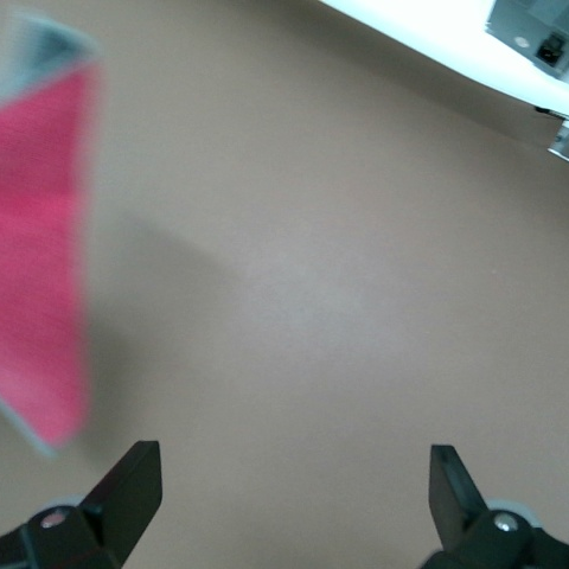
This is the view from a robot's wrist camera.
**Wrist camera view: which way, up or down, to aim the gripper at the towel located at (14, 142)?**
up

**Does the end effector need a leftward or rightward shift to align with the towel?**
left

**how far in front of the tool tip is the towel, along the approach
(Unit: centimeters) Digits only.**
15.7

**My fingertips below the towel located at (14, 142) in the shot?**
yes

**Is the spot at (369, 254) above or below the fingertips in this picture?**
above

